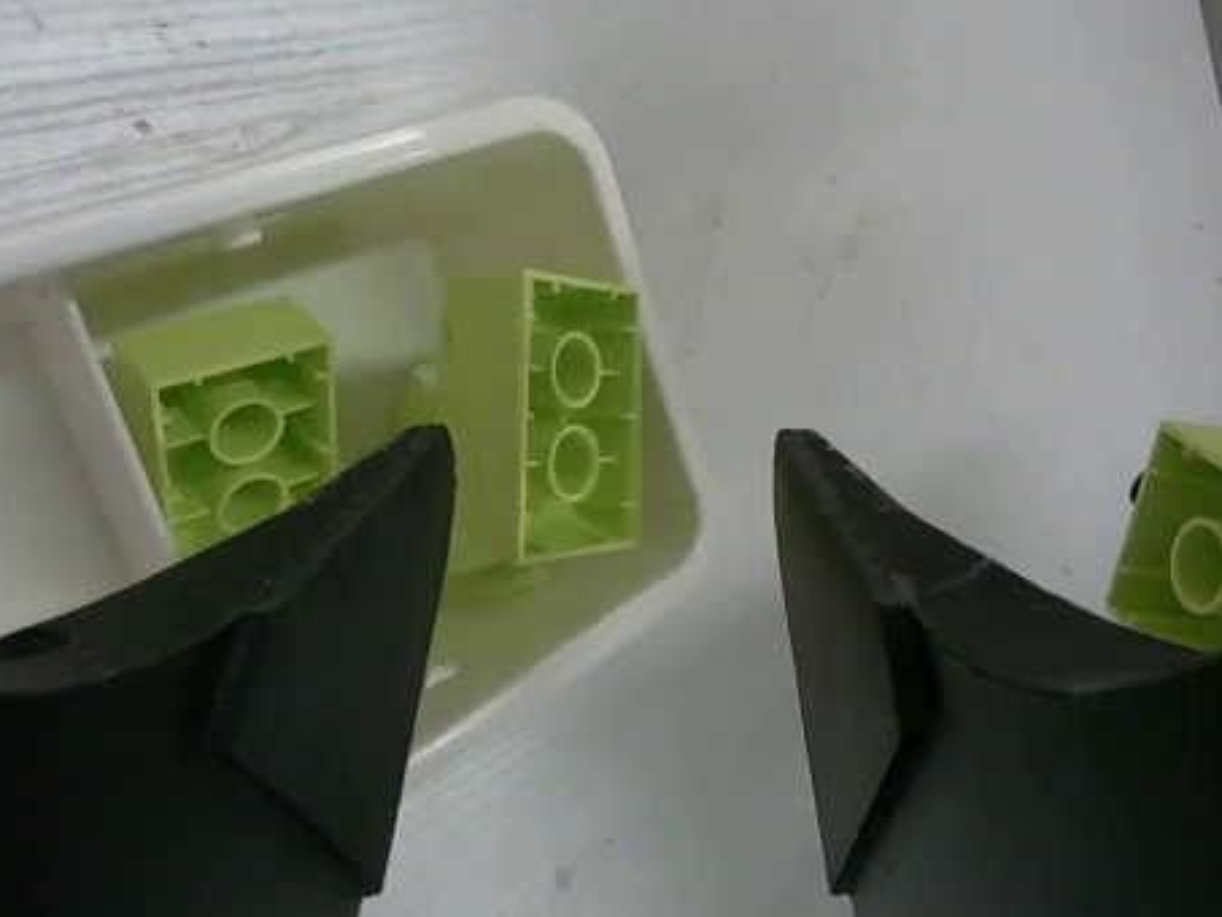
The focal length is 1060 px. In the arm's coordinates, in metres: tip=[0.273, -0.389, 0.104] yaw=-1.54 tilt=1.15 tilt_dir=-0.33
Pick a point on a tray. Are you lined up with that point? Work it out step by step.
Tray: at (602, 190)
Going straight down, the gripper lands at: (501, 456)
Error right in the picture ≈ 0.020 m
Error up in the picture ≈ 0.049 m
Picture right, in the arm's axes = (cos(yaw), sin(yaw)) = (cos(-1.54), sin(-1.54)) = (0.031, -1.000)
Picture up, in the arm's axes = (-sin(yaw), cos(yaw)) = (1.000, 0.031)
Move = error right · picture right + error up · picture up = 0.020 · (0.031, -1.000) + 0.049 · (1.000, 0.031) = (0.050, -0.018) m
Target = tip + move = (0.273, -0.389) + (0.050, -0.018) = (0.323, -0.407) m
Length of the move = √(0.050² + (-0.018)²) = 0.053 m
Lined up (within 0.02 m)? 0.053 ≥ 0.02, so no
